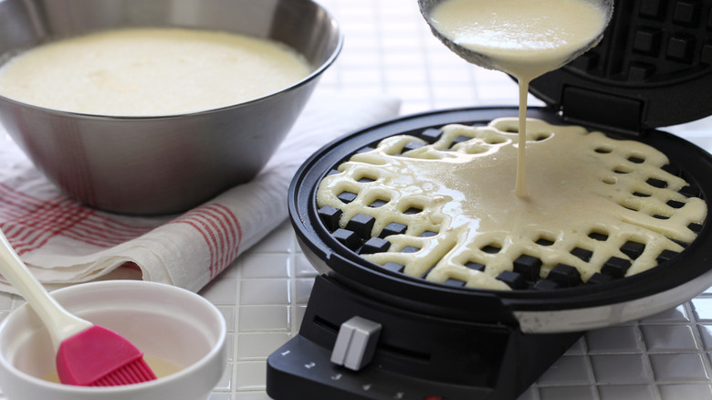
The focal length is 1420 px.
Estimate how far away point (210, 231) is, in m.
0.755
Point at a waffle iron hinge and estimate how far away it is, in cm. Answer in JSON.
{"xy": [602, 110], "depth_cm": 78.2}
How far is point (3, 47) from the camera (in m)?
0.840
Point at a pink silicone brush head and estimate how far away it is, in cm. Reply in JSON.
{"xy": [100, 360], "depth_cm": 61.6}
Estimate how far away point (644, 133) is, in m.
0.772
